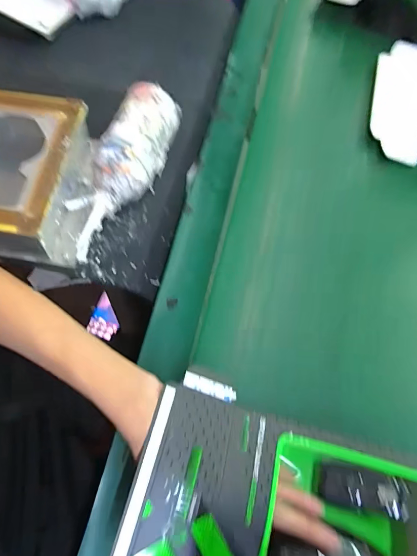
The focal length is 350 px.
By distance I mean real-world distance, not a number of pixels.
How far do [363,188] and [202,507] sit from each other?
1.471 ft

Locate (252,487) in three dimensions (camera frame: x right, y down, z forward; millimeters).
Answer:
(32, 169, 256)

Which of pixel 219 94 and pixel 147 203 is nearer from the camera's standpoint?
pixel 147 203

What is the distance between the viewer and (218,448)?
27.1cm

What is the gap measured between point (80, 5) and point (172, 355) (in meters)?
0.574

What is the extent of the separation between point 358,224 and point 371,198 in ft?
0.137

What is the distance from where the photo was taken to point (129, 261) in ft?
1.428

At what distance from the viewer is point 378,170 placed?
0.529 meters

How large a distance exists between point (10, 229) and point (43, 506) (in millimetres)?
353

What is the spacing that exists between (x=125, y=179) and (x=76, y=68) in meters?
0.282

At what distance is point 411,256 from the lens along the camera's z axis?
47.3 cm

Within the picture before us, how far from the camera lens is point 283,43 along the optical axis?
0.613m

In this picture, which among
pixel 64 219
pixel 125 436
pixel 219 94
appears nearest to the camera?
pixel 125 436

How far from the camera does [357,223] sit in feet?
1.658

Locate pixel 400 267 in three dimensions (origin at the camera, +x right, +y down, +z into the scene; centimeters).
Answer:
(22.6, -0.2, 47.1)

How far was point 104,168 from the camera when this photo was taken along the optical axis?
423 millimetres

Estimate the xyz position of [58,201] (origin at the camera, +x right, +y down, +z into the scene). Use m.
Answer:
(-0.192, -0.087, 0.434)

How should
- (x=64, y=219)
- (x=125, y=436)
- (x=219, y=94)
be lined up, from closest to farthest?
(x=125, y=436) < (x=64, y=219) < (x=219, y=94)

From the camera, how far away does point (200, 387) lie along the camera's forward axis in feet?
0.979

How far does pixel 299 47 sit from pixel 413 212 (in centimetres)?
31.5

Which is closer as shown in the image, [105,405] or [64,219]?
[105,405]

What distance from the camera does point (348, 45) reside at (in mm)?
617

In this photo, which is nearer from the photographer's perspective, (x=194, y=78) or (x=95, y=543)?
(x=95, y=543)
